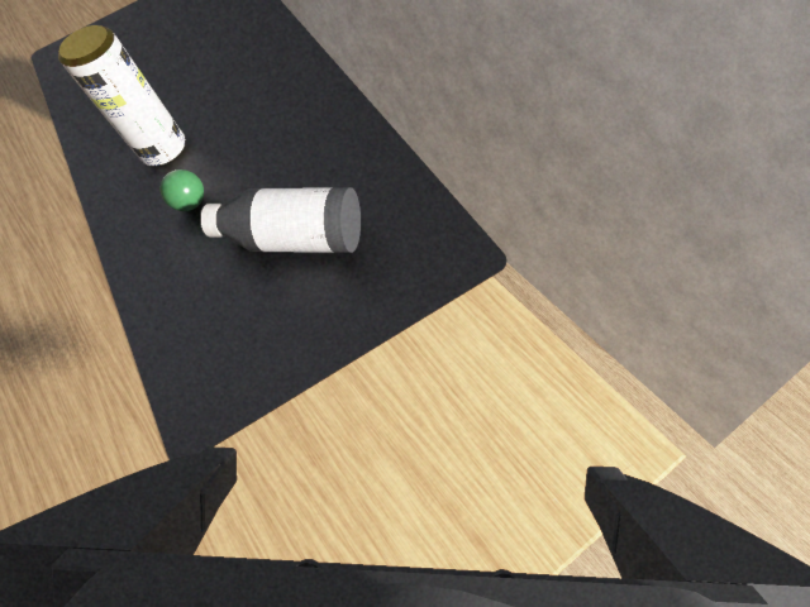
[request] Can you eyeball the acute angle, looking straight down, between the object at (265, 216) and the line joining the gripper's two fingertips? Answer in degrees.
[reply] 5
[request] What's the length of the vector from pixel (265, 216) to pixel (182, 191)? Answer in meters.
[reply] 0.115
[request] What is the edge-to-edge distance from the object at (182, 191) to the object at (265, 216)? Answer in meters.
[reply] 0.035
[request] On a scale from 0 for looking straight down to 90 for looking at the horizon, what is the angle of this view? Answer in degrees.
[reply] 31
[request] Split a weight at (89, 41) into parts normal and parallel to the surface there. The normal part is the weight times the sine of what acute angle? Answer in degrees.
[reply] 90
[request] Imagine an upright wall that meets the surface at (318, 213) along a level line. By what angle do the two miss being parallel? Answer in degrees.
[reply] 65
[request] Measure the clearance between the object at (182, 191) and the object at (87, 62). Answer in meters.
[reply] 0.048
